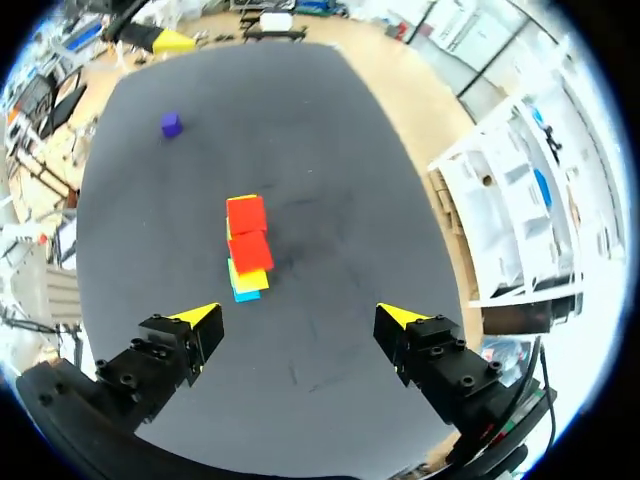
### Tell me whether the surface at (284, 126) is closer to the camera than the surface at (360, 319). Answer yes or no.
no

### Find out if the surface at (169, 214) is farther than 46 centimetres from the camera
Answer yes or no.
no

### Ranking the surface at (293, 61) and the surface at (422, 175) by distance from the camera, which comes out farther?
surface at (422, 175)

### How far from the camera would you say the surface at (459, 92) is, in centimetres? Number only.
195.9

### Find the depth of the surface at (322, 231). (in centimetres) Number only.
30.3

